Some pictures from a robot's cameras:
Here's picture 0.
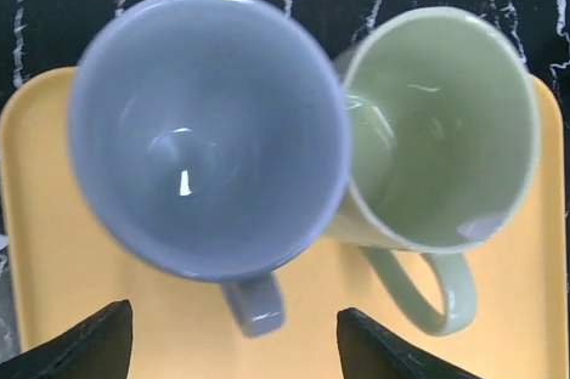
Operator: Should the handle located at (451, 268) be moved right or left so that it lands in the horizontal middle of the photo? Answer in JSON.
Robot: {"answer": "left"}
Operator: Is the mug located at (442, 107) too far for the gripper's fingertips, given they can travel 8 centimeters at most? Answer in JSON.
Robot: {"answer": true}
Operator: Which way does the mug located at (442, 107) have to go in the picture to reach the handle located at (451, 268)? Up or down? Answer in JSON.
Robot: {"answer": "down"}
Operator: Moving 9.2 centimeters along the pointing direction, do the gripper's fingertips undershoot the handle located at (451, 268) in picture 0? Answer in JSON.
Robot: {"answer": false}
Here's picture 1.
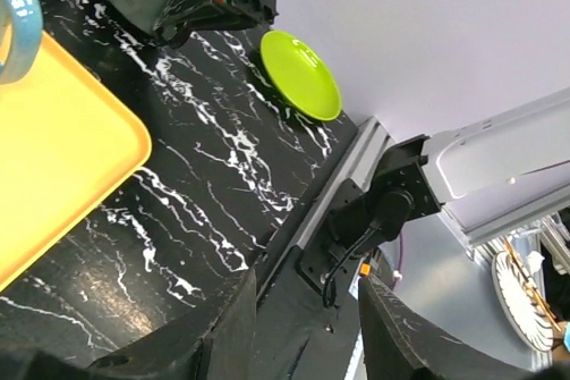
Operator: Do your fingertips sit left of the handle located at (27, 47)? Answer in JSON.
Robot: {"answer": false}
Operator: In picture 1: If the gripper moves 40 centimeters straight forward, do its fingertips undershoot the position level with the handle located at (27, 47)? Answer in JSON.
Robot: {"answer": false}
